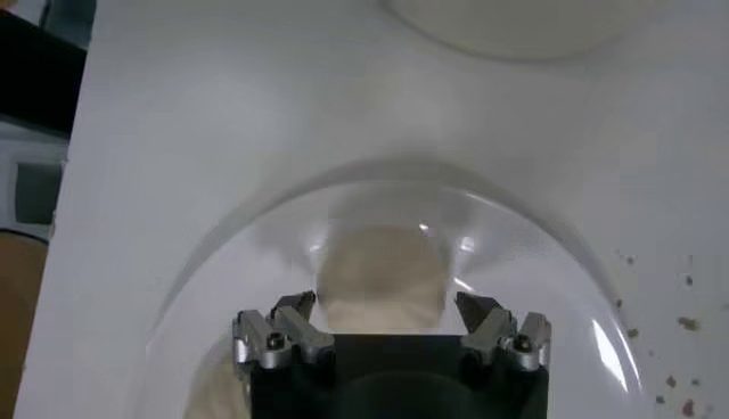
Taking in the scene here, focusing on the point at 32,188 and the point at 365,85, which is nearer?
the point at 365,85

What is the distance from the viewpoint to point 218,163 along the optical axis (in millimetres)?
264

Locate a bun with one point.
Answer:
[379,279]

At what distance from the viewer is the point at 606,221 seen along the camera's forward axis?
0.267 metres

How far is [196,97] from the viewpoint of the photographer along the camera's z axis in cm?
27.0

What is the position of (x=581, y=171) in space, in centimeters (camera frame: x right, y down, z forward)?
(15.5, -2.9, 27.0)

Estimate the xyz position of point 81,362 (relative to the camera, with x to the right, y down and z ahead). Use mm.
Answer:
(-192, 101, 247)

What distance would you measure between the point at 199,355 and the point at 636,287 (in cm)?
30.1

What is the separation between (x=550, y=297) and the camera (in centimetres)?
24.8

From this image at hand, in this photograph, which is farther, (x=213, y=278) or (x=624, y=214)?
(x=624, y=214)

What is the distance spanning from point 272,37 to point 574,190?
0.815ft

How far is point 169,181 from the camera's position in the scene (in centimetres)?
26.2

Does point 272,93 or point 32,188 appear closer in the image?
point 272,93

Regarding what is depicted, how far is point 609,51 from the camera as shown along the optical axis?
28.1cm

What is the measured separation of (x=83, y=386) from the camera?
0.805 ft

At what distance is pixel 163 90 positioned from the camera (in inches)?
10.62

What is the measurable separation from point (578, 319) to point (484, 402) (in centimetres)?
15.8

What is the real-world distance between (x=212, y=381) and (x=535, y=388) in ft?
0.642
